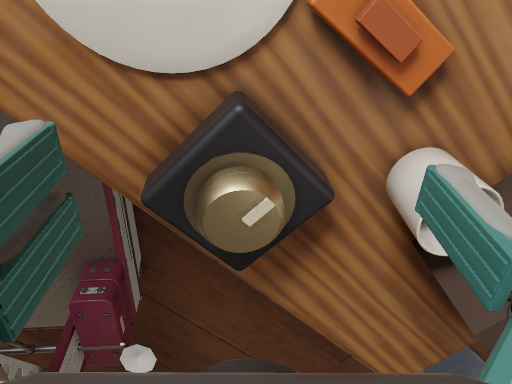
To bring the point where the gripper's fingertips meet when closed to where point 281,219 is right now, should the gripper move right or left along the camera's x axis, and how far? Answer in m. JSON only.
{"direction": "right", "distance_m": 0.027}

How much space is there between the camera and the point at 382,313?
589 mm

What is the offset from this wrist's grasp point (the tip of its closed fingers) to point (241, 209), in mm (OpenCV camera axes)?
(-10, 19, 220)

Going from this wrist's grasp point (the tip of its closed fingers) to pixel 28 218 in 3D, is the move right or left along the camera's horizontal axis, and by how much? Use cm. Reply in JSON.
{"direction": "left", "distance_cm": 6.7}

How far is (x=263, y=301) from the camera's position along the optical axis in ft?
5.480

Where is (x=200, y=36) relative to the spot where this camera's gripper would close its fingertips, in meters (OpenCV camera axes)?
(-0.048, -0.140, 0.218)

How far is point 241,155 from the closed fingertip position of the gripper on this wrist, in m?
0.234

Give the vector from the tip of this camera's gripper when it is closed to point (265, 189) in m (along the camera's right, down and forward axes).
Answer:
(0.012, 0.000, 0.219)

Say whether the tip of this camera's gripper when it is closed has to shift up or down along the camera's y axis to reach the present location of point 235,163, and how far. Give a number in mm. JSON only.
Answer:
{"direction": "up", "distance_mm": 25}

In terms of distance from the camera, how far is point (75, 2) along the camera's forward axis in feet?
1.078

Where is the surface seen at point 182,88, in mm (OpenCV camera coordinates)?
(-74, -104, 384)

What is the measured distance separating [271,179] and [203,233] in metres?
0.084

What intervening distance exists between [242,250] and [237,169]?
8.1cm

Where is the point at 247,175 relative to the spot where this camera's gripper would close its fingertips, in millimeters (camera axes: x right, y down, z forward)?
(-5, -13, 222)

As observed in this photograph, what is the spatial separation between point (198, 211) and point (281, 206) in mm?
78

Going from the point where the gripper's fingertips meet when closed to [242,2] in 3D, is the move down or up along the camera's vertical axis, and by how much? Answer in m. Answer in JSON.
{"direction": "up", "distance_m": 0.165}

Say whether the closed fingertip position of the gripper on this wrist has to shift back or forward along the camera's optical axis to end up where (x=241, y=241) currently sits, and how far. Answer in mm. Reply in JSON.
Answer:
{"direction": "forward", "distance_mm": 240}

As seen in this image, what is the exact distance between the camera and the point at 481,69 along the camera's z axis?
1.311ft

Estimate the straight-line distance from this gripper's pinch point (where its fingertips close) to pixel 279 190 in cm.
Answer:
24.7

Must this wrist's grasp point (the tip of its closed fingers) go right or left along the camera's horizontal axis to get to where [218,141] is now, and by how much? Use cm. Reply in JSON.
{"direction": "left", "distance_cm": 3.2}
